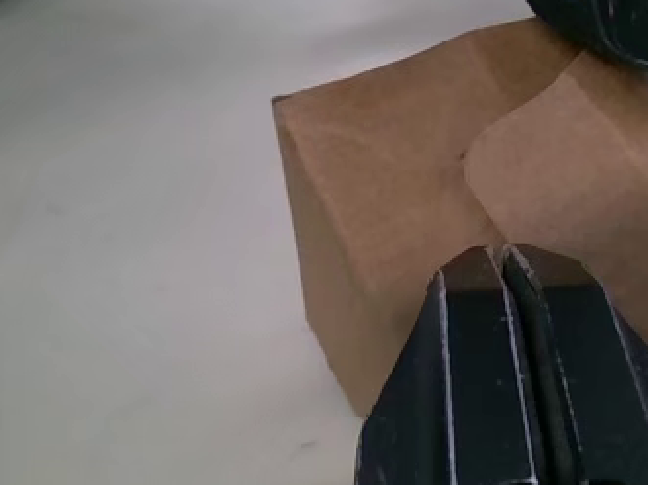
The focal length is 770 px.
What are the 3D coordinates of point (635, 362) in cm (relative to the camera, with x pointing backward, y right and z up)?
(-6.8, 2.9, -1.1)

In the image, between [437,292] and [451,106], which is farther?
[451,106]

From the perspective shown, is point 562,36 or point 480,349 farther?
point 562,36

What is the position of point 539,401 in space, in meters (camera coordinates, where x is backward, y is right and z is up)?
(-0.066, 0.019, -0.014)

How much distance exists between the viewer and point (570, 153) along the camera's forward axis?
0.108 meters

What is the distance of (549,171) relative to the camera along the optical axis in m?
0.109

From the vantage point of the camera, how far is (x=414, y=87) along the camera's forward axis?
0.127 meters

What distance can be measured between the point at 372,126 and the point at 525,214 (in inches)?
1.19

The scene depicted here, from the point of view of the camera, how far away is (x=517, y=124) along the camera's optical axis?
114mm

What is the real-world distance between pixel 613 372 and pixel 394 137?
65 mm

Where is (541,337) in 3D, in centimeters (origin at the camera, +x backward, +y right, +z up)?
(-7.2, 2.1, -0.9)

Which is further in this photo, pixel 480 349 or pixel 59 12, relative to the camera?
pixel 59 12

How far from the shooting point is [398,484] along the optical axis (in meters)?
0.060

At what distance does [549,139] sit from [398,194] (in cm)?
2.4

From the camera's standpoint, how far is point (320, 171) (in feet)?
0.399

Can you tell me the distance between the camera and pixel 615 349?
6.9cm

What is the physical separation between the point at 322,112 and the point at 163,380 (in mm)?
73

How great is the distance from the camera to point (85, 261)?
0.191 meters

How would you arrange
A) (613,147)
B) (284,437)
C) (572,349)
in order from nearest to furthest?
(572,349), (613,147), (284,437)

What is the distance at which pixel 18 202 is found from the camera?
204 mm

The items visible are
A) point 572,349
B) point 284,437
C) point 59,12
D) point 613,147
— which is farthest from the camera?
point 59,12

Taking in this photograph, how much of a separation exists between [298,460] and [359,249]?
6.0 cm

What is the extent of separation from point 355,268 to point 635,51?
0.052m
